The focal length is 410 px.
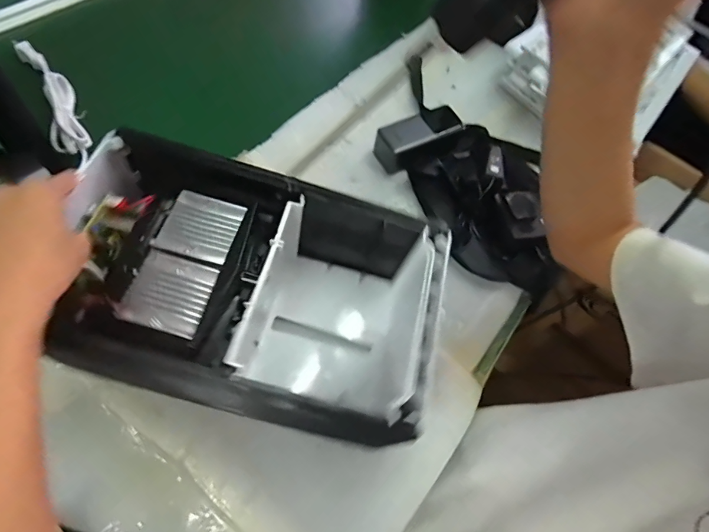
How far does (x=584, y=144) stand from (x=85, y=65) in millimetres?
688

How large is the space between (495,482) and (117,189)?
0.470m

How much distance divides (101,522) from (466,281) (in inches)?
18.68

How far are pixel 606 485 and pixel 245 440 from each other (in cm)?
31.5

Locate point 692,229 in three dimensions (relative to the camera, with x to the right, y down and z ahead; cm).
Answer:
(76.3, -8.2, 92.3)

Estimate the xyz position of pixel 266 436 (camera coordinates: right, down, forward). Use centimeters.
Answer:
(-9.0, 17.4, 41.9)

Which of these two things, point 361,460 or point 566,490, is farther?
point 361,460

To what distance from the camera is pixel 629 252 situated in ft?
1.119

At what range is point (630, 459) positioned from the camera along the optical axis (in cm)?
29.2

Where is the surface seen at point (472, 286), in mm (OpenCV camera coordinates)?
(160, 28, 557)

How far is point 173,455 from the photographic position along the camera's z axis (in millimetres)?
400

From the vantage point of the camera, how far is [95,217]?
39.3cm

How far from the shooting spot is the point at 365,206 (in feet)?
1.338

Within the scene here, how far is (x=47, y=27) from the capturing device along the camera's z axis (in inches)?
22.76

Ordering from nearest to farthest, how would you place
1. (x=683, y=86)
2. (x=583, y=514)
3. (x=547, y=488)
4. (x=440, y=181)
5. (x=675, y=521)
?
(x=675, y=521) → (x=583, y=514) → (x=547, y=488) → (x=440, y=181) → (x=683, y=86)

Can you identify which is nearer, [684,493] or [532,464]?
[684,493]

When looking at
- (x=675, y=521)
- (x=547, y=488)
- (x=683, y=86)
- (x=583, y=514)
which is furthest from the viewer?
(x=683, y=86)

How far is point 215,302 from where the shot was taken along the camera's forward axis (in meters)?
0.352

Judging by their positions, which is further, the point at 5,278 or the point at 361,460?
the point at 361,460

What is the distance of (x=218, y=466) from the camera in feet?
1.315

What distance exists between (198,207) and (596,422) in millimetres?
402

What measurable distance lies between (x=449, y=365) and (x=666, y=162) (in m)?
0.821

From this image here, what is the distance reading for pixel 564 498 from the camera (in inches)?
12.57
